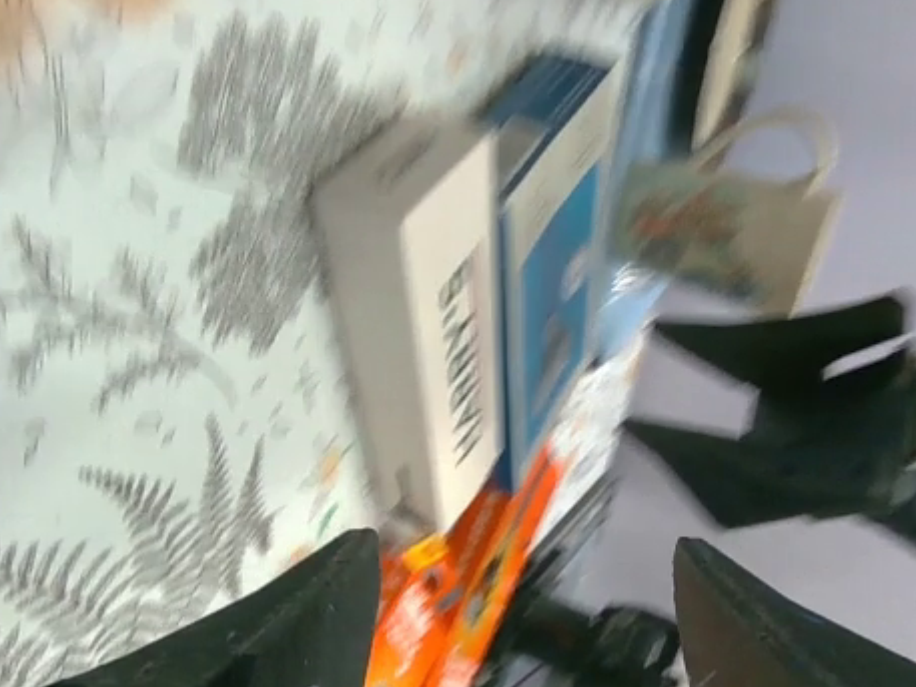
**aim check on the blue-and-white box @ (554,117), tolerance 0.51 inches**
Nope.

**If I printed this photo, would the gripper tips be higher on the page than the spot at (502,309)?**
Nope.

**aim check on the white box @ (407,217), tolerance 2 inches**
Yep.

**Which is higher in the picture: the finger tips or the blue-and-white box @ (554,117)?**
The blue-and-white box @ (554,117).

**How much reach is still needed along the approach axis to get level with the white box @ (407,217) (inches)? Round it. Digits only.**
5

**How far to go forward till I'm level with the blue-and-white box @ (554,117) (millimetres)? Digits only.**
216

